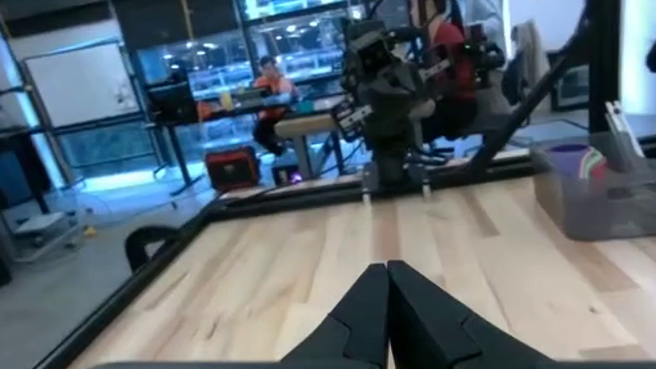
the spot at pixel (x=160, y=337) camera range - 0.456 m
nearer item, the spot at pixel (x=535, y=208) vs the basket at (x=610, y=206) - the basket at (x=610, y=206)
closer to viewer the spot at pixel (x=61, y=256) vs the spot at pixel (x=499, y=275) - the spot at pixel (x=499, y=275)
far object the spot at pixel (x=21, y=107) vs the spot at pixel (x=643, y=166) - the spot at pixel (x=21, y=107)
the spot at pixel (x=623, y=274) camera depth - 0.397 m
